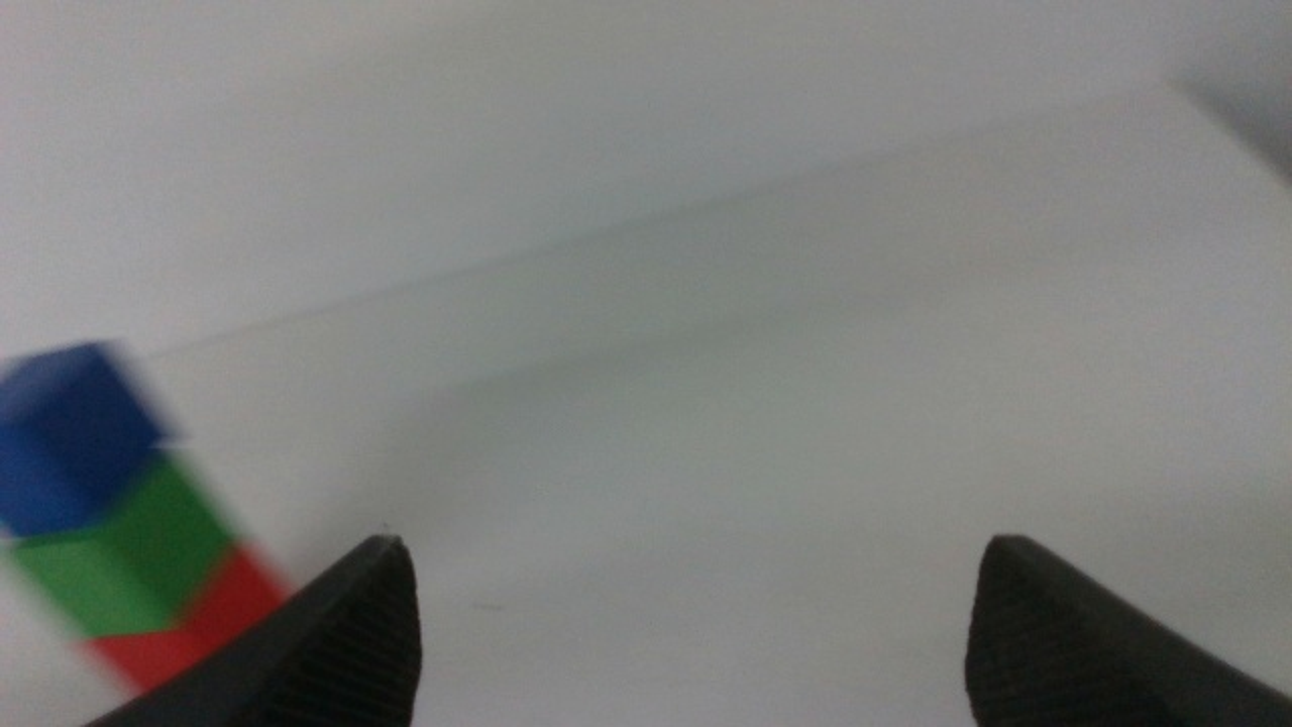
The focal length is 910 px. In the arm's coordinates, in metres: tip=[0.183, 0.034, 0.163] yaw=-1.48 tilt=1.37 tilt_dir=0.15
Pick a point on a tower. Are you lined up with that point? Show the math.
Tower: pixel (122, 528)
Where the gripper would land if lowered straight down: below the picture
Error right in the picture: about -0.225 m
Error up in the picture: about 0.161 m
Picture right, in the arm's axes = (cos(yaw), sin(yaw)) = (cos(-1.48), sin(-1.48)) = (0.091, -0.996)
Picture up, in the arm's axes = (-sin(yaw), cos(yaw)) = (0.996, 0.091)
Move = error right * picture right + error up * picture up = -0.225 * (0.091, -0.996) + 0.161 * (0.996, 0.091) = (0.140, 0.239) m
Target = tip + move = (0.183, 0.034) + (0.140, 0.239) = (0.323, 0.273) m
Distance to move = sqrt(0.140^2 + 0.239^2) = 0.277 m
Lined up (within 0.02 m)? 0.277 >= 0.02, so no
